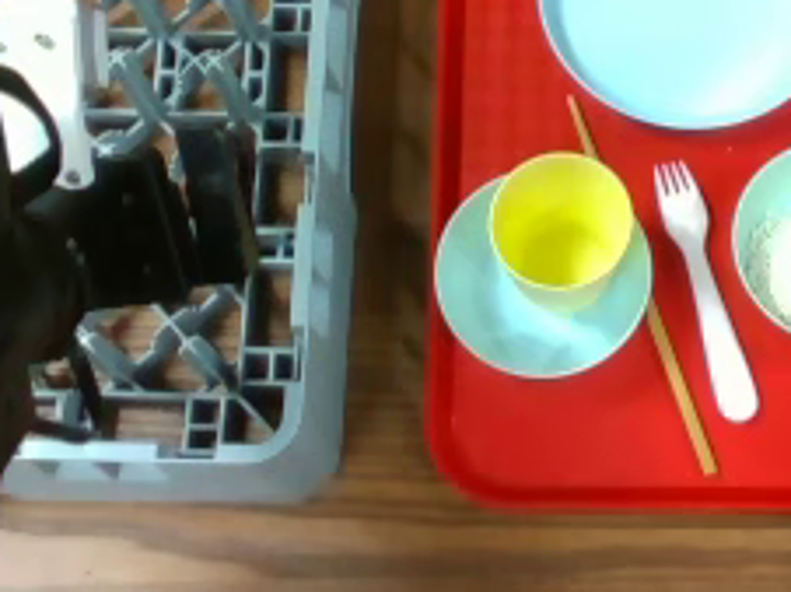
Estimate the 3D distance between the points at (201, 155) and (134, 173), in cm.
3.2
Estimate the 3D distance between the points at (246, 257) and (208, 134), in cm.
5.3
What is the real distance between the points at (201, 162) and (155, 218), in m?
0.032
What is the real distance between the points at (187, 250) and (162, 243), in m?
0.017
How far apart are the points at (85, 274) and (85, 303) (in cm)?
1.2
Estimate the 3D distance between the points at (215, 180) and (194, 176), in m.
0.010
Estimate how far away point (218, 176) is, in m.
0.661
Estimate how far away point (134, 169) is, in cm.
63.7
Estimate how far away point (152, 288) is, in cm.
65.5
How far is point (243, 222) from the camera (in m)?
0.663
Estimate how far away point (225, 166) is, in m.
0.659
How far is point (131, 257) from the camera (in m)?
0.651
